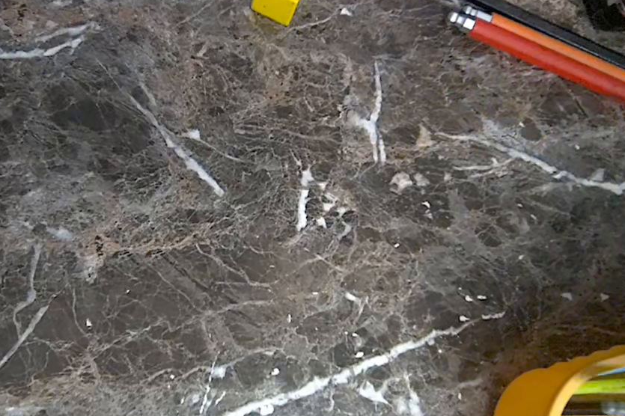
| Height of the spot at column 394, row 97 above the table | 0 cm |
